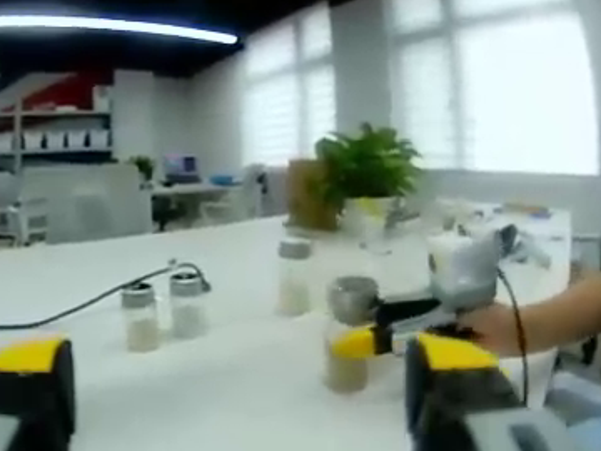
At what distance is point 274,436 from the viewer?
0.946 ft

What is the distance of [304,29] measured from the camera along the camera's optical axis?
3.38 metres

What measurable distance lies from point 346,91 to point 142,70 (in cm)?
350.7

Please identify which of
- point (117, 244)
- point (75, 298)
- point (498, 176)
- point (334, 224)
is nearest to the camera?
point (75, 298)

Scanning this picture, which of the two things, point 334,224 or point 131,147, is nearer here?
point 334,224

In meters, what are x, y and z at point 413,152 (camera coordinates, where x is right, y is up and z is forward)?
(0.376, 0.228, 1.088)

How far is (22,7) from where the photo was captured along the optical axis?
7.428 ft

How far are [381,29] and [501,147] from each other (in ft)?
4.82

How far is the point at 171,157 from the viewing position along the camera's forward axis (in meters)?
3.37

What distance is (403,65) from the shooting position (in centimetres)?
262.6

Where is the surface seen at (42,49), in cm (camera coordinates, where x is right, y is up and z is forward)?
(-374.8, 257.7, 360.8)

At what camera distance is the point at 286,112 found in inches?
150.74

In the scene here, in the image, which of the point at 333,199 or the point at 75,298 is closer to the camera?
the point at 75,298

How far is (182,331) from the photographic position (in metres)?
0.47

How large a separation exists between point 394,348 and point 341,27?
334.7 cm

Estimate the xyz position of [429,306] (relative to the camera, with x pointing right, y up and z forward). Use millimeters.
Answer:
(139, -87, 346)

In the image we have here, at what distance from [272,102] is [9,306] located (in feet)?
12.70

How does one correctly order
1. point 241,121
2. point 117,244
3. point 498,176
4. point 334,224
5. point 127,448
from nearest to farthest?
point 127,448 < point 117,244 < point 334,224 < point 498,176 < point 241,121

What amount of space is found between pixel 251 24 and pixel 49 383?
473.6 cm

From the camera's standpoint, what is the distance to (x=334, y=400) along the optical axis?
0.35m

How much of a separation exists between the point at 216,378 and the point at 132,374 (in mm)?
102

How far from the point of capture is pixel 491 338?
313 millimetres

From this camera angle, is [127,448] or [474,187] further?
[474,187]
